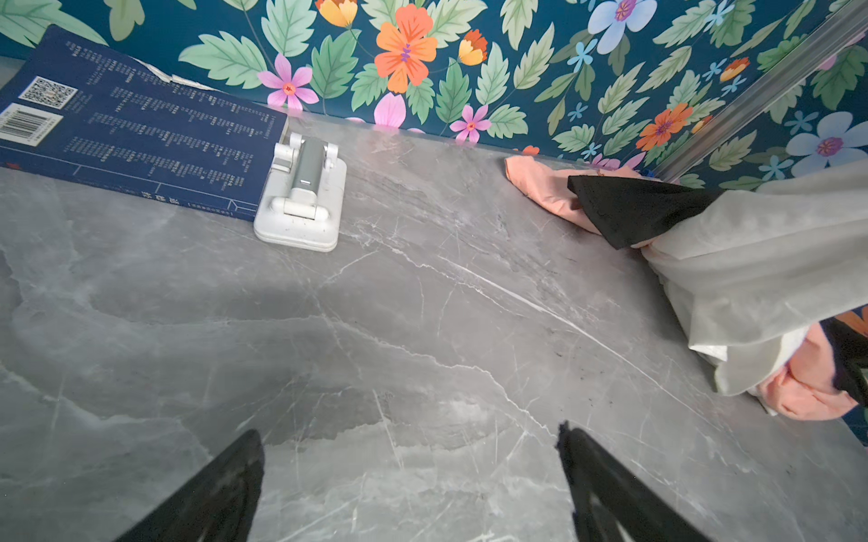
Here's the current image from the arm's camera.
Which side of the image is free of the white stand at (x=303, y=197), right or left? right
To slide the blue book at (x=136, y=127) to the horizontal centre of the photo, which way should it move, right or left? right
